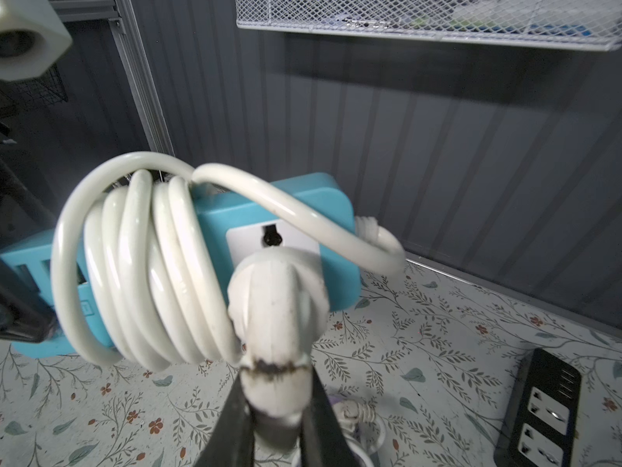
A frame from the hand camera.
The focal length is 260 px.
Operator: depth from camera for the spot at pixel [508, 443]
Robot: 12.6 inches
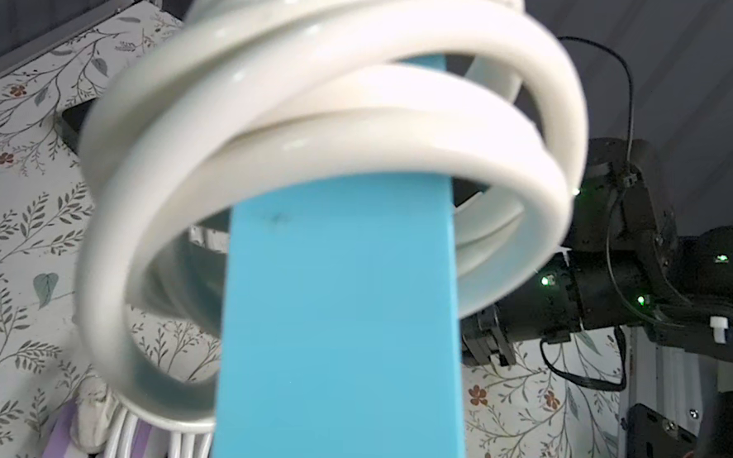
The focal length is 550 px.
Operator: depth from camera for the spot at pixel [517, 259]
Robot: 3.7 inches
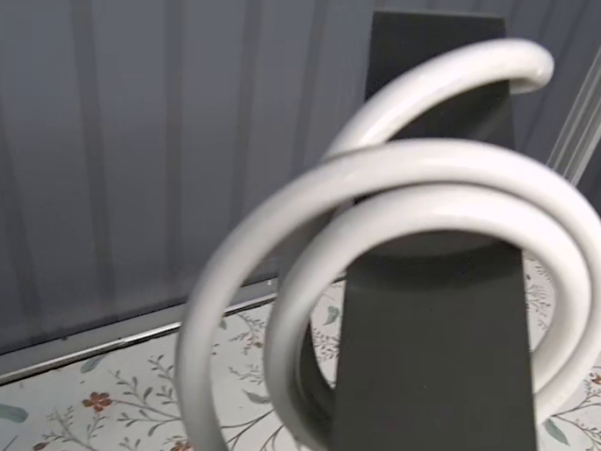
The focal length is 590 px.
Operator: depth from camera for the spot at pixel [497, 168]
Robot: 3.6 inches
